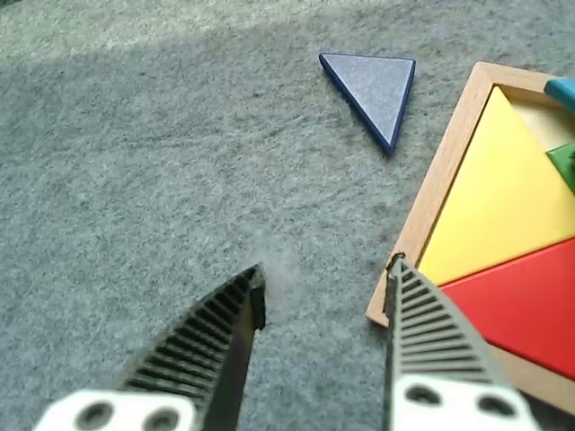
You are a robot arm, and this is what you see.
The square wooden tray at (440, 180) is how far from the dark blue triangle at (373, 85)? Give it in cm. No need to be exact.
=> roughly 6 cm
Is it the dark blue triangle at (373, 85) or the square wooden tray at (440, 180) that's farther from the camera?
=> My answer is the dark blue triangle.
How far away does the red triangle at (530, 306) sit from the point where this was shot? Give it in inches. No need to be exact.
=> Looks like 5 in.
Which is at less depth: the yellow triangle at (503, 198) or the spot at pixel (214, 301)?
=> Looks like the spot at pixel (214, 301).
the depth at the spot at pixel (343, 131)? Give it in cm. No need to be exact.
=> Close to 19 cm.
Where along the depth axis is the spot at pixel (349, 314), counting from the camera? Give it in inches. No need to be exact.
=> The depth is 6 in.
